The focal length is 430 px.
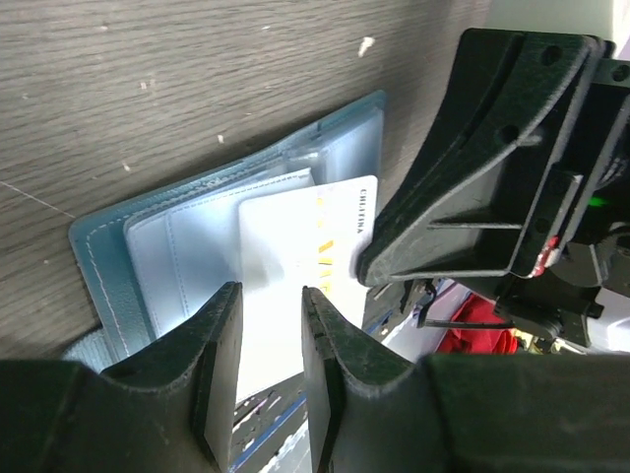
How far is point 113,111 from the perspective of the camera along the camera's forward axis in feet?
0.34

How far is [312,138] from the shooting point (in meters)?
0.17

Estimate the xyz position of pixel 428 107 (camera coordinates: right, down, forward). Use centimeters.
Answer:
(6.8, -7.8, 26.6)

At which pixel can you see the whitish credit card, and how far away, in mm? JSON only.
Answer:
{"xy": [283, 236], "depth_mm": 159}

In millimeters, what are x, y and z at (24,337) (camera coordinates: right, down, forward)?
(-81, 28, 110)

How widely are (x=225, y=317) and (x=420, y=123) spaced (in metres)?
0.20

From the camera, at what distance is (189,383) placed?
64mm

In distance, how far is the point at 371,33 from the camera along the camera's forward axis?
0.18 meters

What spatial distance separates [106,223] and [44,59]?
0.145 ft

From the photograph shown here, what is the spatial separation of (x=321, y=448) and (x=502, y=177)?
15.2 cm

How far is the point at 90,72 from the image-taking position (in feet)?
0.31

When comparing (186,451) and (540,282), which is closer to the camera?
(186,451)

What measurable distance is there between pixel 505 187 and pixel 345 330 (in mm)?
130

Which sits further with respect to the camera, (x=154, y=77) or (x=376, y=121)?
(x=376, y=121)

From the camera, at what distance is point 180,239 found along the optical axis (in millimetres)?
130

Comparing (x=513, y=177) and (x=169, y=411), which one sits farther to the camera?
(x=513, y=177)

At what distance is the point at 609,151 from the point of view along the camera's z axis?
0.613ft

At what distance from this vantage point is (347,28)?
165 millimetres
